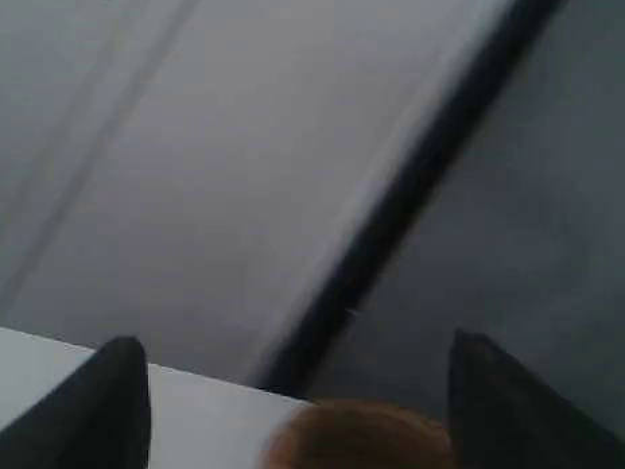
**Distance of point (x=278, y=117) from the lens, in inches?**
34.6

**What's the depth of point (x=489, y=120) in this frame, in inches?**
38.4

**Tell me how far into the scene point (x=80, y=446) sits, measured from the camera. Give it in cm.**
8.8

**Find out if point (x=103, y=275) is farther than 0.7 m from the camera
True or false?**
True

